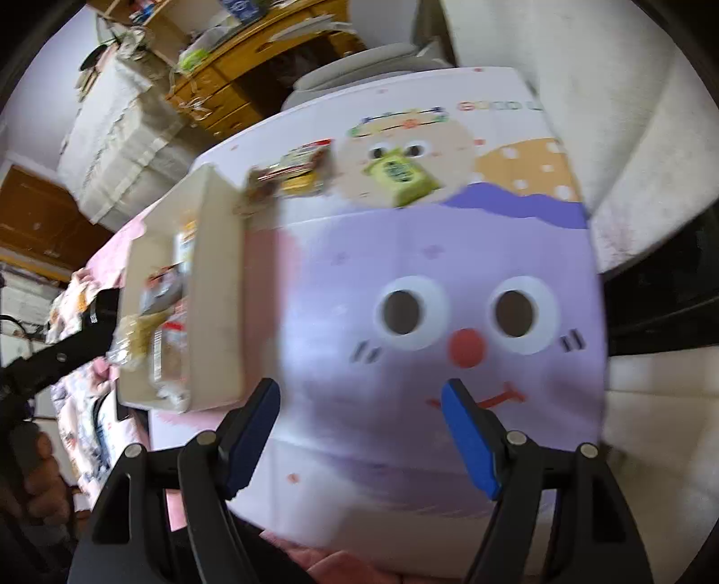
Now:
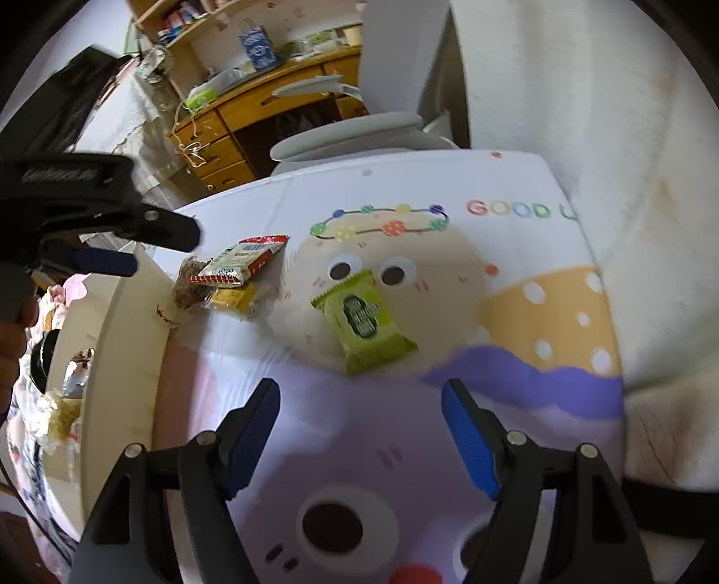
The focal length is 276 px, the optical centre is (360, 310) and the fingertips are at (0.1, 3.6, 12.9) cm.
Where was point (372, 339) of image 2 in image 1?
[410, 181]
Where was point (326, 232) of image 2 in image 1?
[360, 133]
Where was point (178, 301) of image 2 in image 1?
[251, 198]
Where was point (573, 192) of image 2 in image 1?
[537, 92]
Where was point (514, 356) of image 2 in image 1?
[501, 187]
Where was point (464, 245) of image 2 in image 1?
[461, 129]
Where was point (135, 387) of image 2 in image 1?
[224, 267]
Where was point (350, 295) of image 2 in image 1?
[388, 162]
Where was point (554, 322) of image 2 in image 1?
[526, 169]
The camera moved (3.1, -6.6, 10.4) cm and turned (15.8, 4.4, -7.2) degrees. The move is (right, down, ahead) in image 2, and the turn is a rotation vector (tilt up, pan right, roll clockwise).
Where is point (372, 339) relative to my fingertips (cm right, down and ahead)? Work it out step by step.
In image 1: (410, 181)
Lens distortion: too large to triangulate
Depth ≈ 17.0 cm
Right of the camera = (x - centre x) * depth / focal length = (372 - 360) * 17.0 / 276 = 0.7 cm
Down from the camera = (y - centre y) * depth / focal length = (339 - 310) * 17.0 / 276 = 1.8 cm
From the fingertips = (right, down, depth) - fingertips = (0.7, 1.8, 17.0) - (0.1, 3.6, 12.9) = (0.6, -1.8, 4.1) cm
If I closed now, would that point be between the fingertips? no
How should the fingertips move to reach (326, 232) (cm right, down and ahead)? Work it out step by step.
In image 1: (360, 133)
Lens distortion: too large to triangulate
Depth ≈ 25.4 cm
Right of the camera ≈ -3.3 cm
Down from the camera ≈ -7.4 cm
From the fingertips = (right, down, depth) - fingertips = (-3.3, -7.4, 25.4) - (0.1, 3.6, 12.9) = (-3.4, -11.0, 12.5) cm
If I closed now, would that point be between the fingertips? no
